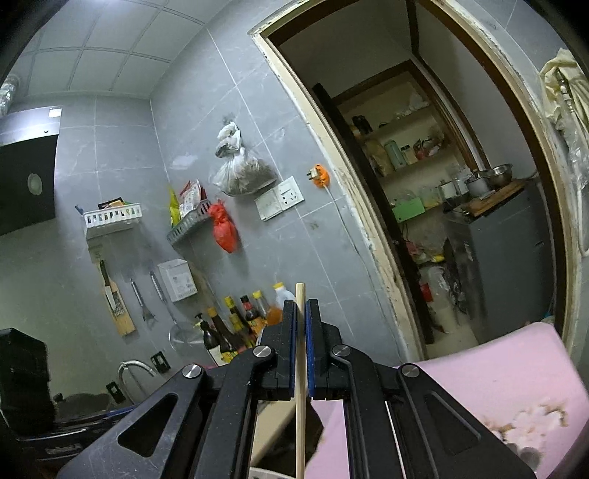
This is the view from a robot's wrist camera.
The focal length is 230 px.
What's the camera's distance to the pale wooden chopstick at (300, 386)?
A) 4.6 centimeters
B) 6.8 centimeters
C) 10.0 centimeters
C
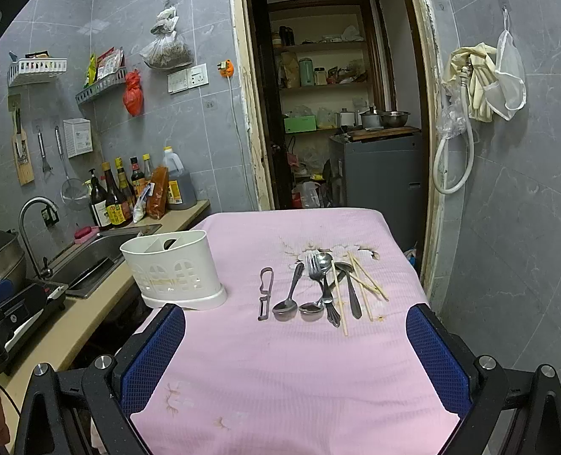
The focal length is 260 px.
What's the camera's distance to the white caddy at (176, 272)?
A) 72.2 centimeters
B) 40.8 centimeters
B
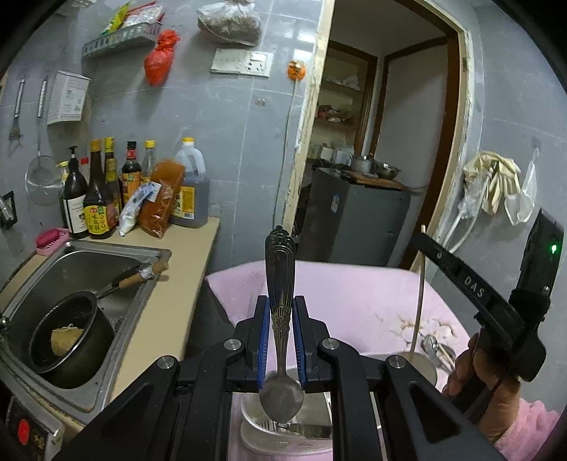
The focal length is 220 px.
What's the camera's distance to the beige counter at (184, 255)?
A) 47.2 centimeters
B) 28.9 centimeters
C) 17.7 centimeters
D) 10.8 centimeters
A
